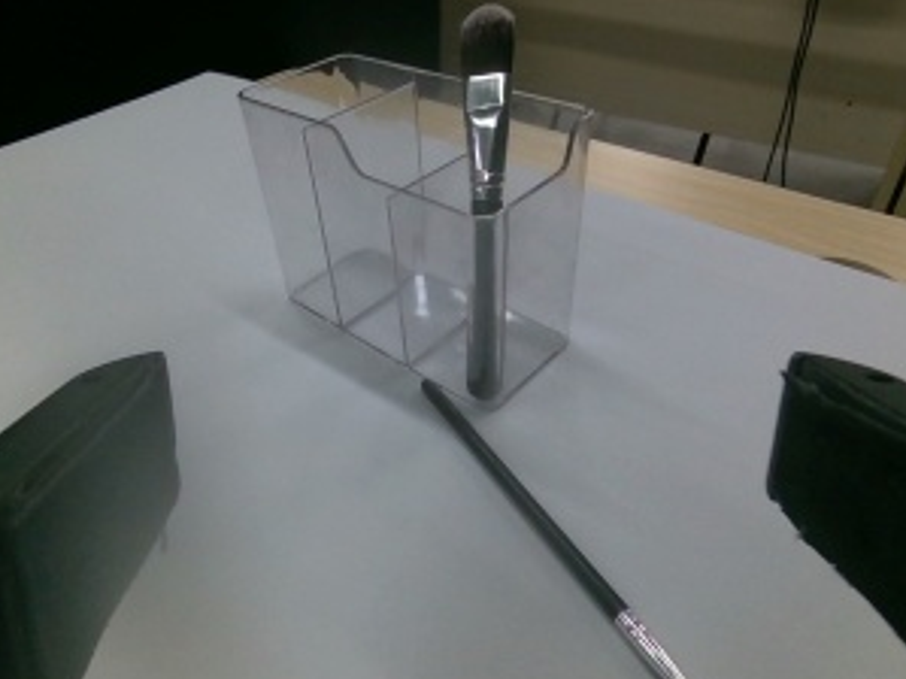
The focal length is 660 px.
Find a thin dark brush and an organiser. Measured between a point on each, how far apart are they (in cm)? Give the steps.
Thin dark brush: at (489, 25), depth ≈ 23.0 cm
Organiser: at (356, 119), depth ≈ 25.2 cm
Gap across the image ≈ 5.5 cm
Depth gap = 25.2 - 23.0 = 2.2 cm
Straight-line distance = sqrt(gap across the image^2 + depth gap^2) = sqrt(5.5^2 + 2.2^2) = 5.9 cm
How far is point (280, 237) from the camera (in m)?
0.29
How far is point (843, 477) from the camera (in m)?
0.08
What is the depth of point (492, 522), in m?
0.21
